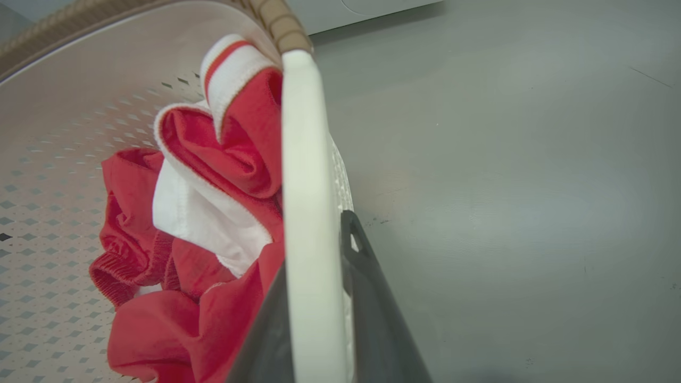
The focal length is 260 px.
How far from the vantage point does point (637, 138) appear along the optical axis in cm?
20.5

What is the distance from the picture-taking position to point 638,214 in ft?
0.64
